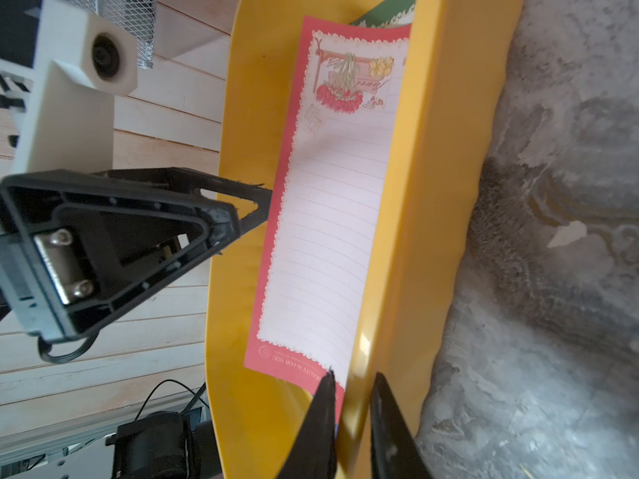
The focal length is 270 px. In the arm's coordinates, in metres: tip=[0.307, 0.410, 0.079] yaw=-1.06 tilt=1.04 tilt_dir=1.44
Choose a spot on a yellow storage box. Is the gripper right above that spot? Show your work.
Yellow storage box: pixel (248, 403)
Spot straight below the gripper: (460, 355)
Offset right in the picture ~ -0.195 m
Offset up in the picture ~ -0.084 m
Picture right, in the arm's axes = (cos(yaw), sin(yaw)) = (cos(-1.06), sin(-1.06)) = (0.489, -0.872)
Picture up, in the arm's axes = (-sin(yaw), cos(yaw)) = (0.872, 0.489)
Move = offset right * picture right + offset up * picture up = -0.195 * (0.489, -0.872) + (-0.084) * (0.872, 0.489) = (-0.169, 0.129) m
Target = tip + move = (0.307, 0.410) + (-0.169, 0.129) = (0.138, 0.539) m
Distance to move = sqrt((-0.169)**2 + 0.129**2) = 0.213 m
Lined up (within 0.02 m)? 0.213 >= 0.02, so no
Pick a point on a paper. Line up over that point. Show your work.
Paper: pixel (347, 82)
Spot straight below the gripper: (460, 355)
Offset right in the picture ~ -0.051 m
Offset up in the picture ~ 0.143 m
Picture right, in the arm's axes = (cos(yaw), sin(yaw)) = (cos(-1.06), sin(-1.06)) = (0.489, -0.872)
Picture up, in the arm's axes = (-sin(yaw), cos(yaw)) = (0.872, 0.489)
Move = offset right * picture right + offset up * picture up = -0.051 * (0.489, -0.872) + 0.143 * (0.872, 0.489) = (0.100, 0.114) m
Target = tip + move = (0.307, 0.410) + (0.100, 0.114) = (0.407, 0.524) m
Distance to move = sqrt(0.100**2 + 0.114**2) = 0.152 m
Lined up to begin with (within 0.02 m)? 0.152 >= 0.02, so no
